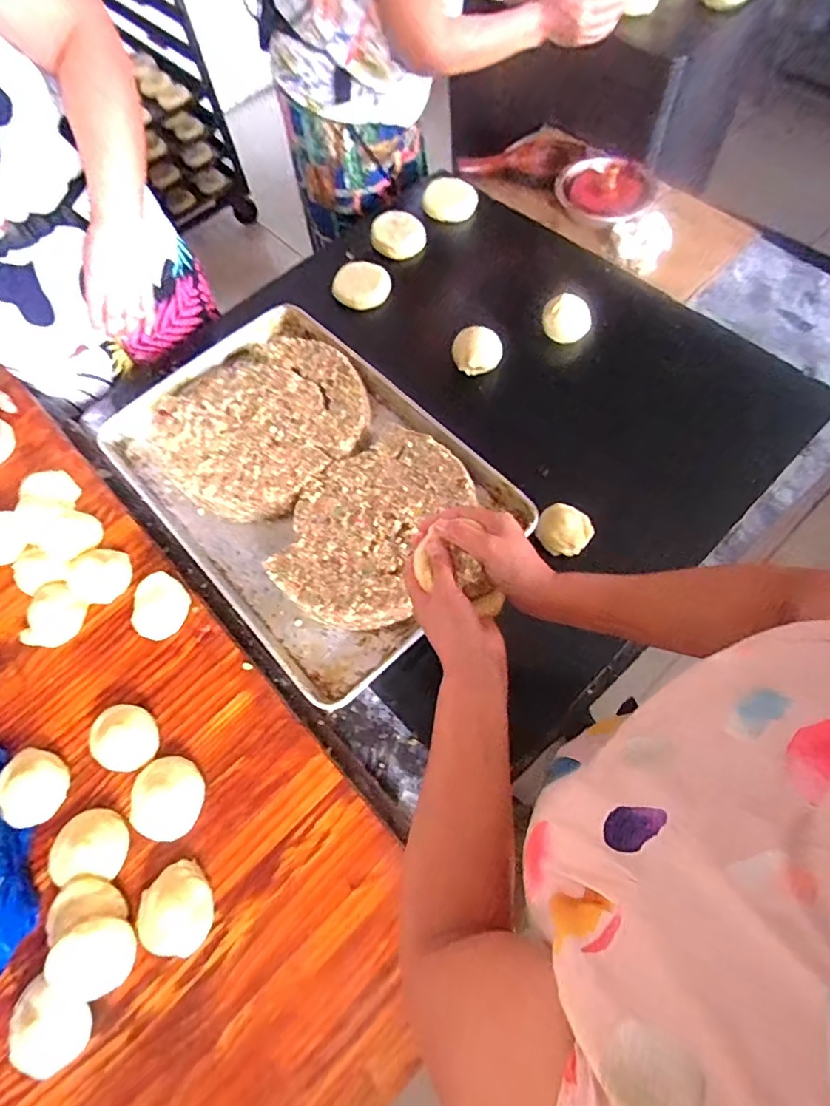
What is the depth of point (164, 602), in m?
0.699
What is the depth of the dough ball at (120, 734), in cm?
65.0
